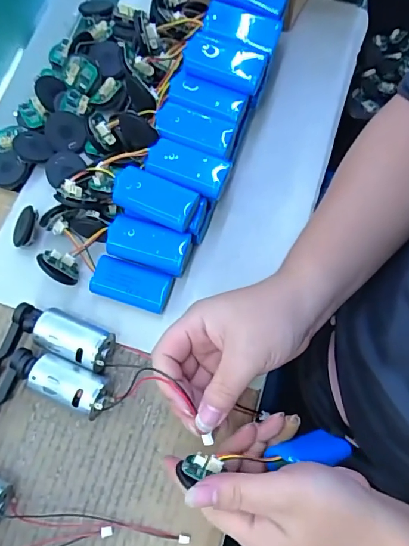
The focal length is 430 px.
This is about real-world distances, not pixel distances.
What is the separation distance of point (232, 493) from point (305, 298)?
13.7cm

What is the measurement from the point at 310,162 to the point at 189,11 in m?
0.20

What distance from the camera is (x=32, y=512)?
326 mm

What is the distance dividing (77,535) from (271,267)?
0.896 feet

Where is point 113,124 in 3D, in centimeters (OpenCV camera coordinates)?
(-8.1, -12.9, 40.4)

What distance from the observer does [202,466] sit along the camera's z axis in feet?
0.92

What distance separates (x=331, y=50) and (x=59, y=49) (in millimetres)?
293

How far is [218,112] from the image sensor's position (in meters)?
0.40

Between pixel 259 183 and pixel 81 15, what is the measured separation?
27.7 centimetres

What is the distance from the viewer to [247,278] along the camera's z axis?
1.288 ft

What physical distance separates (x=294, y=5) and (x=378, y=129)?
19.4cm

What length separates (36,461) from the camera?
342mm

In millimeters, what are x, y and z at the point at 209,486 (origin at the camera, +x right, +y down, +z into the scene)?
(3, 133, 252)

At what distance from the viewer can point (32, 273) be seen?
1.310 feet

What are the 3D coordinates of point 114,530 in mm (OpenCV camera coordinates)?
(-70, 203, 316)

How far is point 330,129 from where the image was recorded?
455mm

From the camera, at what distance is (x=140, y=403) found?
0.35 metres

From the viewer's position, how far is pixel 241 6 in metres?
0.41
